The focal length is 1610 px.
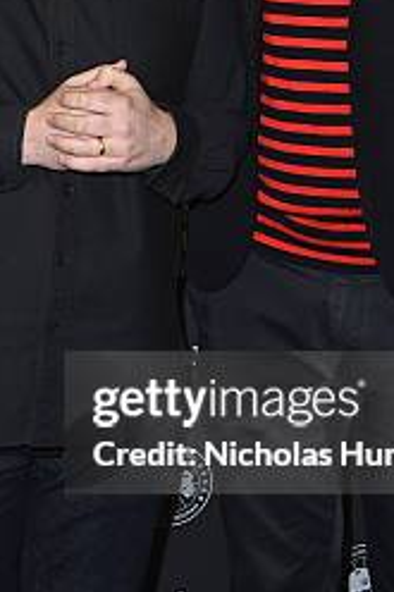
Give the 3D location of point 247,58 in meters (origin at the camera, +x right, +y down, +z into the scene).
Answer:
(0.08, -0.36, 2.41)

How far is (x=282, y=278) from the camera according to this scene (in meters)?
2.49

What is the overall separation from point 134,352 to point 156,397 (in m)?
0.25

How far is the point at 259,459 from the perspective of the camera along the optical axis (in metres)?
2.59

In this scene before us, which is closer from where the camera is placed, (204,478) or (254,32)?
(254,32)

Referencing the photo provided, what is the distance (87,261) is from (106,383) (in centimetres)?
21

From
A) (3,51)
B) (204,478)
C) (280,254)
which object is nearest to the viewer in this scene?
(3,51)

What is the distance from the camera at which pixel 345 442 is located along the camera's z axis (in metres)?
2.57

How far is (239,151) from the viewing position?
234cm

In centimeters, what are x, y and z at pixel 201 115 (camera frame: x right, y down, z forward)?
(1, -26, 228)

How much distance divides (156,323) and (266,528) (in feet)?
1.63

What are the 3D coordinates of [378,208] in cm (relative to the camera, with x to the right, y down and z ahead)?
(27, -13, 240)

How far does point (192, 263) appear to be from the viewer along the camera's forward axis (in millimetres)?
2589

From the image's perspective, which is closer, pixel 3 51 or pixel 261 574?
pixel 3 51

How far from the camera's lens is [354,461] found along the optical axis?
2.57 m

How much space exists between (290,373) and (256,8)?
58 centimetres

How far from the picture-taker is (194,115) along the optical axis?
2.27m

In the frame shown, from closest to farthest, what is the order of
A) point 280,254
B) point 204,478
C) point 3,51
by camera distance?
point 3,51
point 280,254
point 204,478

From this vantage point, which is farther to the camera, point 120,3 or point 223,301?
point 223,301

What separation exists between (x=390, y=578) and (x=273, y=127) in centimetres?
75

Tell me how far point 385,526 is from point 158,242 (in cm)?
64

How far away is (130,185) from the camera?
2.22 metres

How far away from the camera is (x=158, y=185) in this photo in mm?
2207
